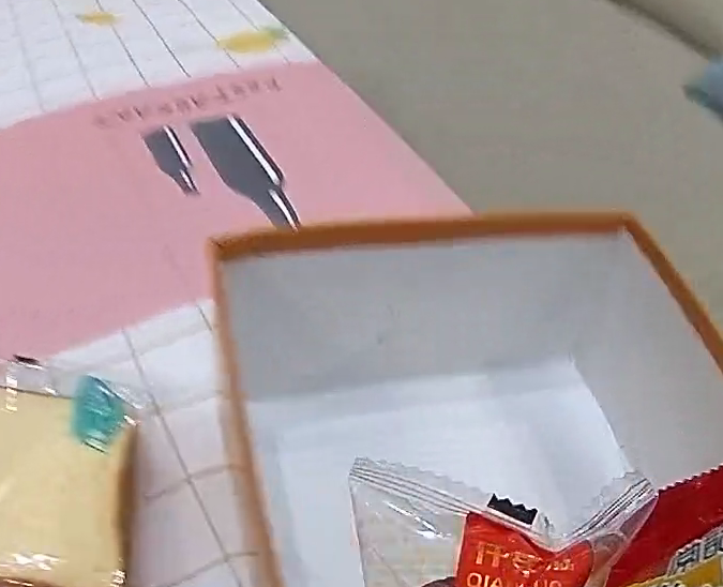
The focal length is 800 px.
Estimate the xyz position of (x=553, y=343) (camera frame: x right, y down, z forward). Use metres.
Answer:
(0.111, 0.028, 0.458)

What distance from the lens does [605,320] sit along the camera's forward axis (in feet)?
1.427

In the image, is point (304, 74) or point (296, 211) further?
point (304, 74)

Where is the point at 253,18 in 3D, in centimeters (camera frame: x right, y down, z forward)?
(-12.0, -29.7, 82.1)

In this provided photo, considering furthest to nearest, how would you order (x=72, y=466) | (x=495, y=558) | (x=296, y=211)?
(x=296, y=211) > (x=72, y=466) > (x=495, y=558)

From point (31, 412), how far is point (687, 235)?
1.577 ft

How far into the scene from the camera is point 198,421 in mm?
419

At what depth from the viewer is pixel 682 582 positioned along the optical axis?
0.193 metres

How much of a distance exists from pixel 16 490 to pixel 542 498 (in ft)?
0.862

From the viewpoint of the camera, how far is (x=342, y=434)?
0.418 m

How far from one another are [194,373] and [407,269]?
139 mm

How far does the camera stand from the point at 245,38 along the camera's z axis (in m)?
0.783

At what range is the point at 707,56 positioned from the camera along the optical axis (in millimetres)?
840

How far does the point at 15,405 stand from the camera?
36.8 cm

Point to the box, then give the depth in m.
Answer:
(696, 358), 0.360 m

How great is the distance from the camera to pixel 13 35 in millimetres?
781

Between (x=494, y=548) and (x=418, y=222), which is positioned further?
(x=418, y=222)

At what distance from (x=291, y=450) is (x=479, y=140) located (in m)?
0.355

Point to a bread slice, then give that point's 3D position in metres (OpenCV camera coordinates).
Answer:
(21, 497), at (-0.157, 0.084, 0.333)
